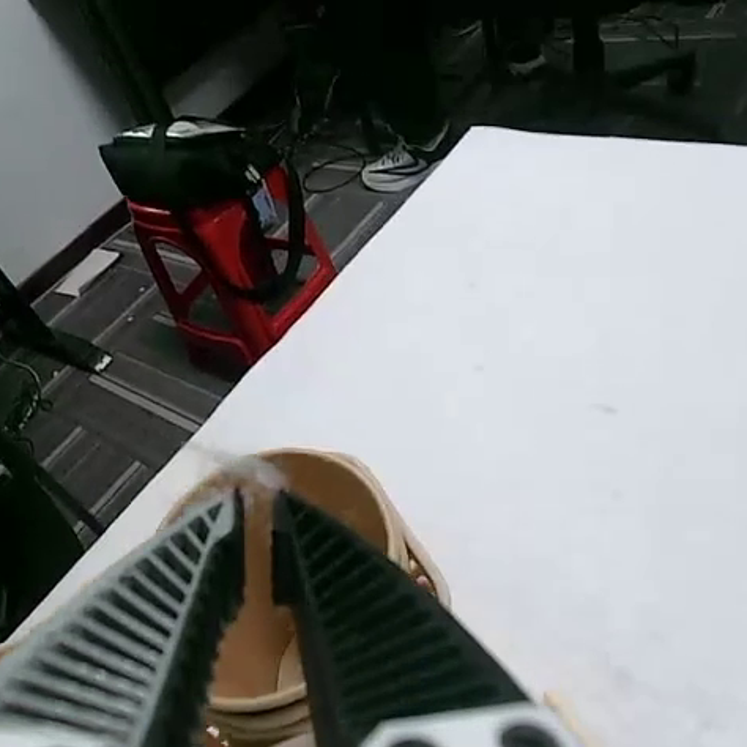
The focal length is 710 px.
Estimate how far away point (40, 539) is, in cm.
82.5
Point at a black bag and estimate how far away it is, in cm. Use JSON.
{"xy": [189, 164], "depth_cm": 133.5}
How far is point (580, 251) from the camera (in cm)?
47.7
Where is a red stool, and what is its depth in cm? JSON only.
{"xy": [238, 251], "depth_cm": 146.1}
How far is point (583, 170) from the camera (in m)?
0.532
